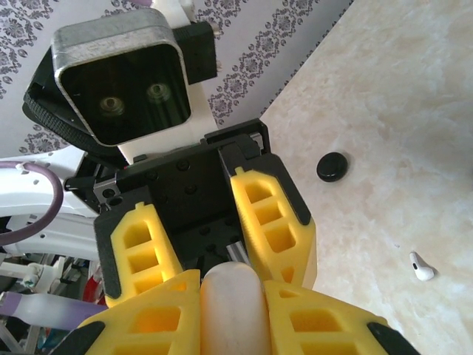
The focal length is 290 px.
Prompt: Drag the whitish earbud at pixel x=422, y=268 horizontally toward the nearest side edge of the frame. Which of its sides is at the back, left or right?
Response: Left

Prompt: Counting everything to the gripper's right as seen by the camera, is the whitish earbud at pixel x=422, y=268 one of the things counted?
Response: Yes

